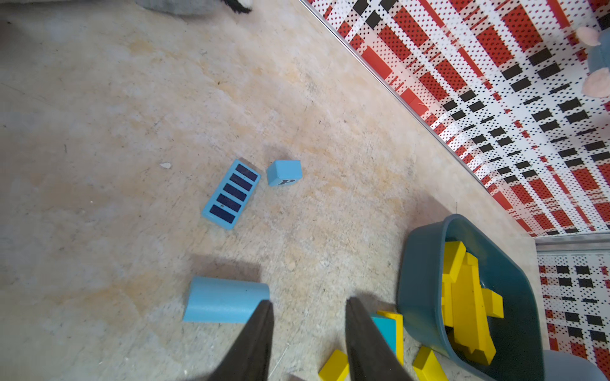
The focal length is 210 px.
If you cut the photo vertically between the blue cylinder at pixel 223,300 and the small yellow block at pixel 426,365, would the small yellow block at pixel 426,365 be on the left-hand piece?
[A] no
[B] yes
[A]
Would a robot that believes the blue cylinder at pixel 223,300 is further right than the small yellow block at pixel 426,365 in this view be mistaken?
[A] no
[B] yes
[B]
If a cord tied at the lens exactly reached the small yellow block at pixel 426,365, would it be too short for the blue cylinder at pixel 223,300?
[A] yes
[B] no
[B]
